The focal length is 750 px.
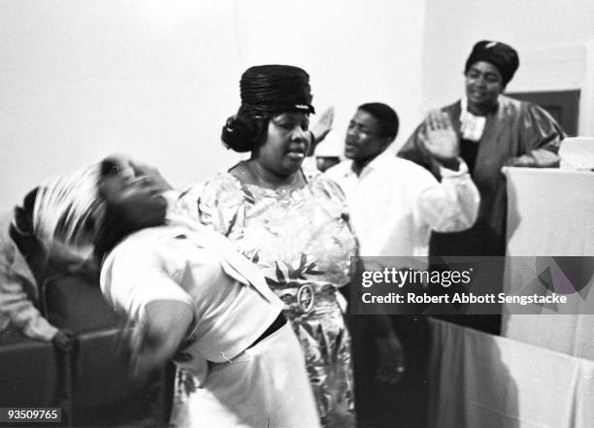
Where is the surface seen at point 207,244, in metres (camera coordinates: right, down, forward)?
(-0.16, 0.05, 1.29)

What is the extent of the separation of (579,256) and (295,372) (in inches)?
39.9

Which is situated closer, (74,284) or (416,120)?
(74,284)

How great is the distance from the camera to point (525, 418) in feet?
6.90

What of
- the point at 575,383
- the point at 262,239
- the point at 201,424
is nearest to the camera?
the point at 201,424

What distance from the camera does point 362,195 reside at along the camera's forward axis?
2.27m

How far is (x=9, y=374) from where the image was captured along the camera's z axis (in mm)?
1737

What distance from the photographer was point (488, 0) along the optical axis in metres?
2.22

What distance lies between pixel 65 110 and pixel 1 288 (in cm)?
44

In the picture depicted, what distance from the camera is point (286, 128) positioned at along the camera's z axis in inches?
66.1

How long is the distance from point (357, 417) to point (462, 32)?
123cm

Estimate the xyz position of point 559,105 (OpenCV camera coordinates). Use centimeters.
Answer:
(79, -33, 224)

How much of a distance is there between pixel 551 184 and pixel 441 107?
0.44m

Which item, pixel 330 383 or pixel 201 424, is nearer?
pixel 201 424

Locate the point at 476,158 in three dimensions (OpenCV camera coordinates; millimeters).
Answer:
(535, -165, 2230)

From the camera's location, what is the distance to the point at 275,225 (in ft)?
5.50

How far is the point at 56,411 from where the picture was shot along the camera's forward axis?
181 centimetres

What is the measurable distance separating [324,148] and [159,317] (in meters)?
1.26

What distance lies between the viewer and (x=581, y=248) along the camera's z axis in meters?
2.00

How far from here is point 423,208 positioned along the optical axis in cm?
222

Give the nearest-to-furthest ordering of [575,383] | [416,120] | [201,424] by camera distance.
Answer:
[201,424]
[575,383]
[416,120]

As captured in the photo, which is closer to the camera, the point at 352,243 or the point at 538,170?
the point at 352,243

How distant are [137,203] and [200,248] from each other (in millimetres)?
132
